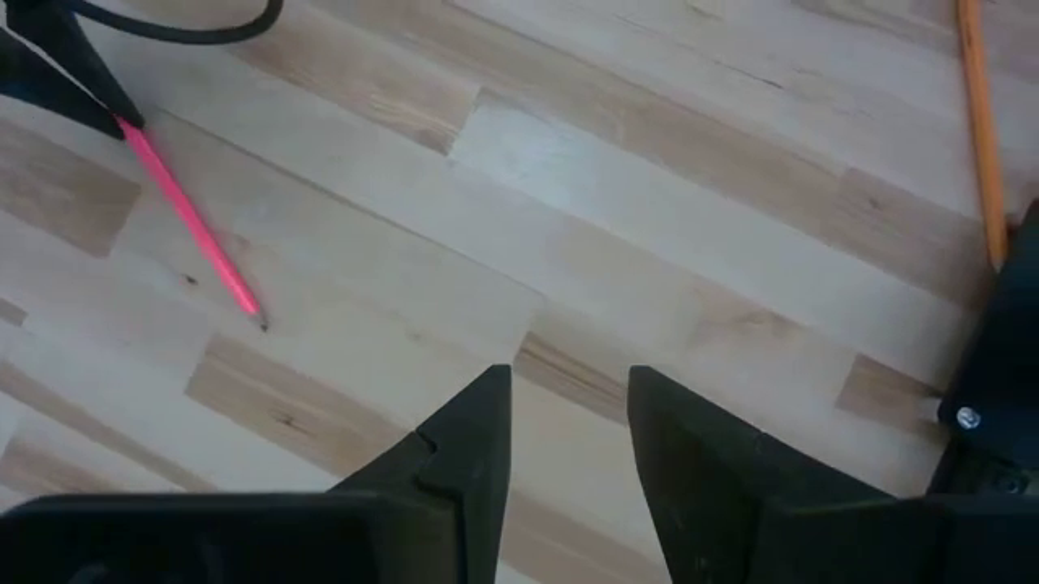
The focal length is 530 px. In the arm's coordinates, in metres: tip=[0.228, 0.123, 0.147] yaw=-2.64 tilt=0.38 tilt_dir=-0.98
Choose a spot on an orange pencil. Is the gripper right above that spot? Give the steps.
Orange pencil: pixel (986, 145)
Where the gripper would land: (552, 337)
Offset right in the image ~ 0.227 m
Offset up in the image ~ 0.101 m
Image right, in the arm's axes = (cos(yaw), sin(yaw)) = (cos(-2.64), sin(-2.64)) = (-0.877, -0.481)
Image up, in the arm's axes = (-sin(yaw), cos(yaw)) = (0.481, -0.877)
Move = offset right * image right + offset up * image up = 0.227 * (-0.877, -0.481) + 0.101 * (0.481, -0.877) = (-0.150, -0.198) m
New position = tip + move = (0.228, 0.123) + (-0.150, -0.198) = (0.078, -0.075) m
Length of the move = sqrt((-0.150)**2 + (-0.198)**2) = 0.248 m
Lined up (within 0.02 m)? 0.248 >= 0.02, so no
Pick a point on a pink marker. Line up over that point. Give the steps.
Pink marker: pixel (156, 169)
Where the gripper would land: (552, 337)
Offset right in the image ~ -0.218 m
Offset up in the image ~ 0.091 m
Image right, in the arm's axes = (cos(yaw), sin(yaw)) = (cos(-2.64), sin(-2.64)) = (-0.877, -0.481)
Image up, in the arm's axes = (-sin(yaw), cos(yaw)) = (0.481, -0.877)
Move = offset right * image right + offset up * image up = -0.218 * (-0.877, -0.481) + 0.091 * (0.481, -0.877) = (0.235, 0.025) m
New position = tip + move = (0.228, 0.123) + (0.235, 0.025) = (0.463, 0.148) m
Length of the move = sqrt(0.235**2 + 0.025**2) = 0.236 m
Lined up before the move (within 0.02 m)? 0.236 >= 0.02, so no
